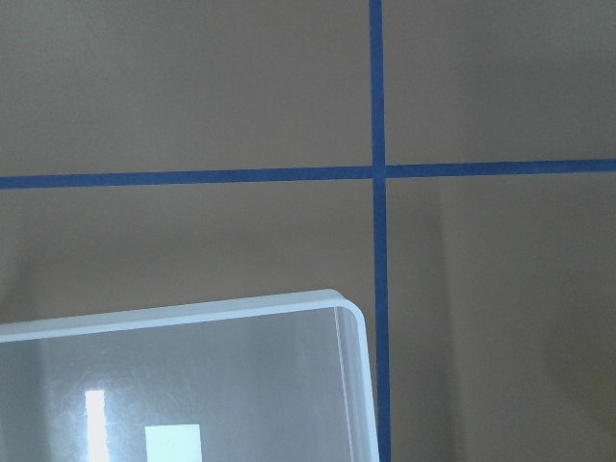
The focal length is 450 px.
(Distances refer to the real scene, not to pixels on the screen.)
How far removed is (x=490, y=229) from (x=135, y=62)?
308 mm

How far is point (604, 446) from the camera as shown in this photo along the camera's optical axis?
34.6 cm

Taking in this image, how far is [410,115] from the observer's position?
0.346 m

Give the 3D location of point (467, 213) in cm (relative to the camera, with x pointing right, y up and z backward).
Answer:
(12.3, 1.6, -34.7)

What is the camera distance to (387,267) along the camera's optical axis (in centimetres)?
35.1

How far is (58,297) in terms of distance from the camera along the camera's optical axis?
1.191 ft

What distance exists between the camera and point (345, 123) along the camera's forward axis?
34.9 cm

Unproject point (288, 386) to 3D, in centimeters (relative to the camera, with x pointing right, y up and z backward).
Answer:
(-1.6, -12.1, -35.6)

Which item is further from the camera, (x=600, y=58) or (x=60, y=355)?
(x=60, y=355)

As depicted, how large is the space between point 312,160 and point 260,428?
21.8 centimetres

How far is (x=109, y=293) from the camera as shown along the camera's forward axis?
1.184 ft

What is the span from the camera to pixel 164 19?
1.156ft

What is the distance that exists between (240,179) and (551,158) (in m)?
0.240

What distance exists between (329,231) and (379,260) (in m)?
0.045

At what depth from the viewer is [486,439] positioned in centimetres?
35.0

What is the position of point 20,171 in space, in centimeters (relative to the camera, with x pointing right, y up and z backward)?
(-23.3, 5.0, -36.1)

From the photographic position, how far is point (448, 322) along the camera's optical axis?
35.0cm

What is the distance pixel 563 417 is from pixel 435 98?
26.7cm

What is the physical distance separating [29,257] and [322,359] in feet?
0.825
